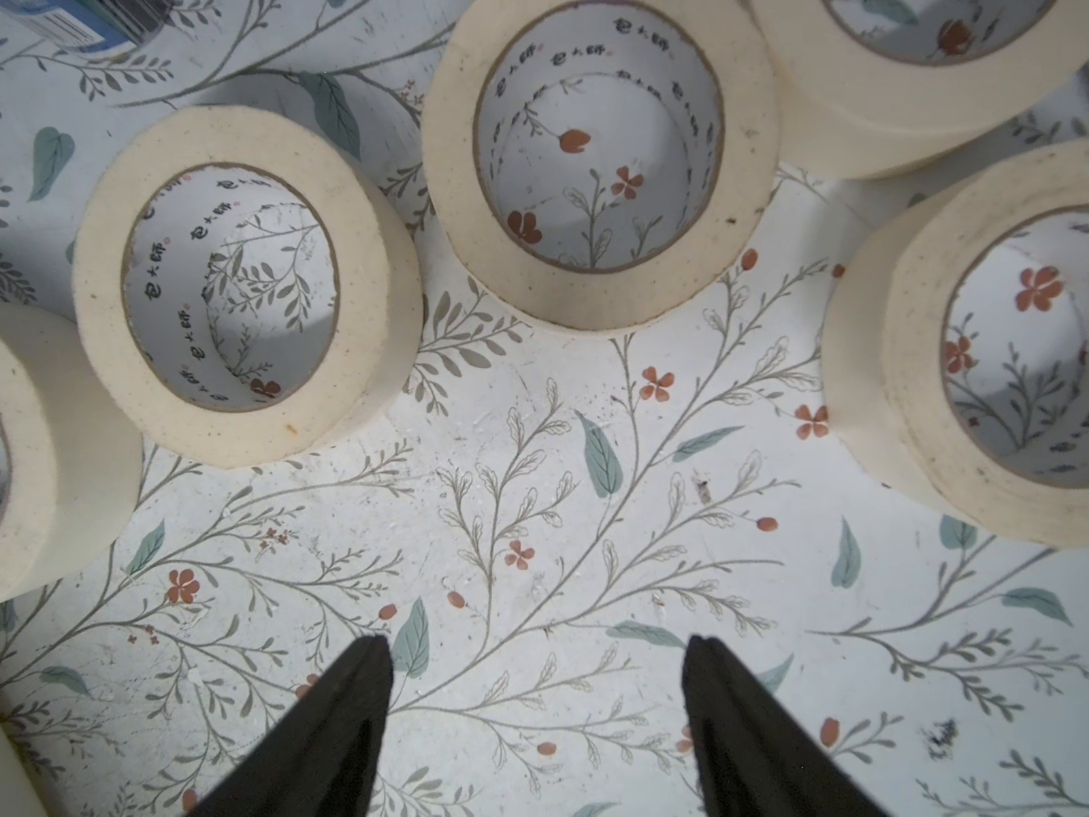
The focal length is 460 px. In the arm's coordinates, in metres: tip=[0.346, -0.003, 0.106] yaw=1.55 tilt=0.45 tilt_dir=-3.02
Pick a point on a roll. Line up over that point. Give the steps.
Roll: at (1018, 338)
Where the gripper would land: (561, 526)
Error right in the picture: about 0.178 m
Error up in the picture: about 0.073 m
Picture right, in the arm's axes = (cos(yaw), sin(yaw)) = (cos(1.55), sin(1.55)) = (0.021, 1.000)
Picture up, in the arm's axes = (-sin(yaw), cos(yaw)) = (-1.000, 0.021)
Move = error right * picture right + error up * picture up = 0.178 * (0.021, 1.000) + 0.073 * (-1.000, 0.021) = (-0.069, 0.180) m
Target = tip + move = (0.346, -0.003) + (-0.069, 0.180) = (0.277, 0.177) m
Length of the move = sqrt((-0.069)^2 + 0.180^2) = 0.193 m
Lined up already (within 0.02 m)? 0.193 >= 0.02, so no
